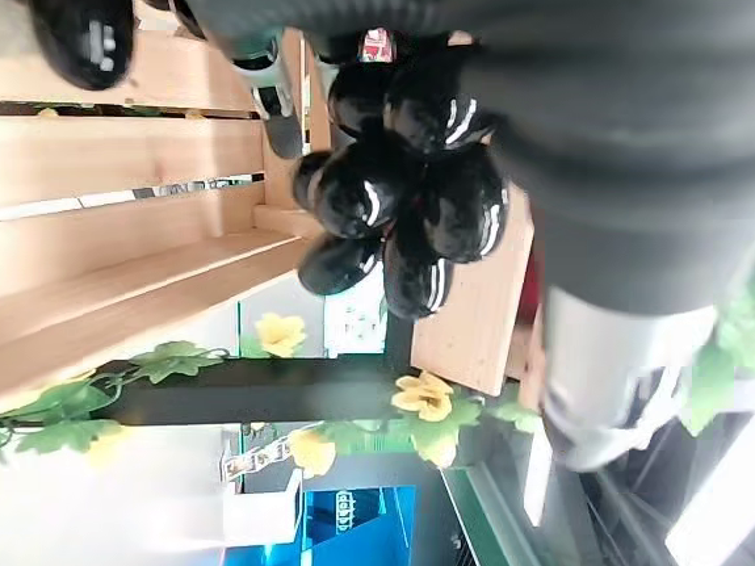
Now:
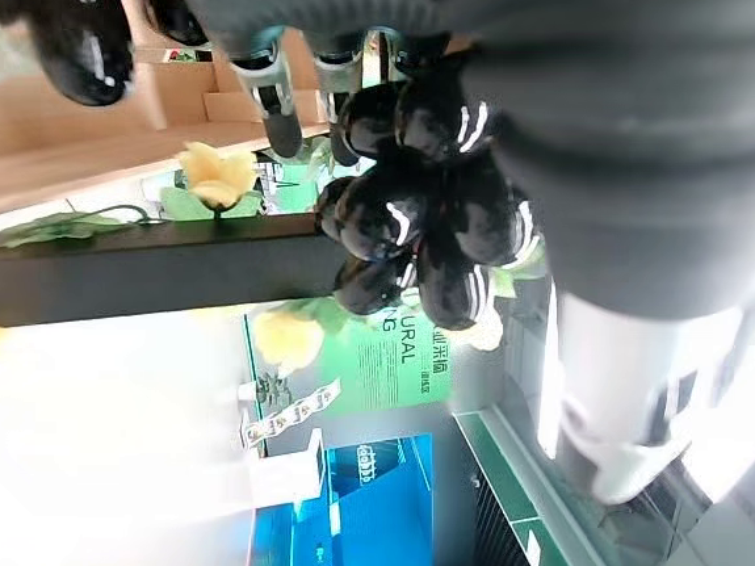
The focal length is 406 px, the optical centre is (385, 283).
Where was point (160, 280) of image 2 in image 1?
[238, 404]
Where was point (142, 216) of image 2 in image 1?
[226, 353]
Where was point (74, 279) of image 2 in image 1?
[185, 400]
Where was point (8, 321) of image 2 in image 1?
[138, 423]
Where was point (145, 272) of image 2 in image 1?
[229, 399]
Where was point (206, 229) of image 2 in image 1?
[269, 369]
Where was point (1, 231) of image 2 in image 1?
[138, 360]
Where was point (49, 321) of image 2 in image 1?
[163, 424]
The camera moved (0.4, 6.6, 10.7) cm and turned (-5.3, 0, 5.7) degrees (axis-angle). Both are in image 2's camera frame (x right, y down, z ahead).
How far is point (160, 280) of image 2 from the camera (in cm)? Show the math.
Same point in image 1: (238, 404)
Lens distortion: small
With the camera's turn undone = (238, 404) rotated by (5.3, 0, -5.7) degrees = (252, 378)
Shift in y = 378 − 280 = 98 px
Pixels from centre = 378 − 283 = 95 px
Depth = (focal length × move down − pixels from centre × move ahead) / shift = (406 × 6.6 − 95 × 10.7) / 98 = (2679.6 − 1016.5) / 98 = 1663.1 / 98 = 17.0 cm
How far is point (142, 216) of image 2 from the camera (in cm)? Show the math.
Same point in image 1: (226, 353)
Lens distortion: small
With the camera's turn undone = (226, 353) rotated by (5.3, 0, -5.7) degrees = (234, 330)
Shift in y = 330 − 216 = 114 px
Pixels from centre = 330 − 283 = 47 px
Depth = (focal length × move down − pixels from centre × move ahead) / shift = (406 × 6.6 − 47 × 10.7) / 114 = (2679.6 − 502.9) / 114 = 2176.7 / 114 = 19.1 cm
